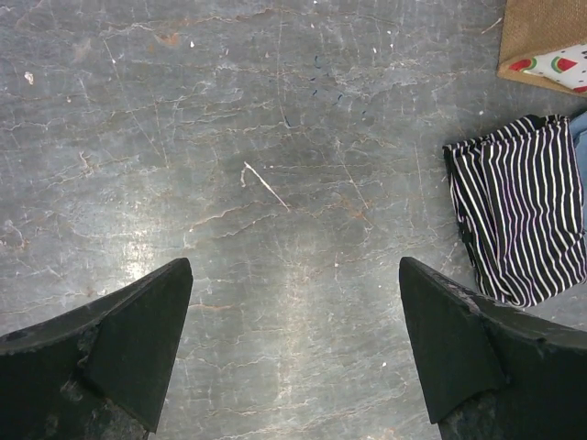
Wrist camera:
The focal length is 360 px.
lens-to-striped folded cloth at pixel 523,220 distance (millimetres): 402
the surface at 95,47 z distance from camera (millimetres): 321
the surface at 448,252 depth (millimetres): 433
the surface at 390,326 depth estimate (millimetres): 422
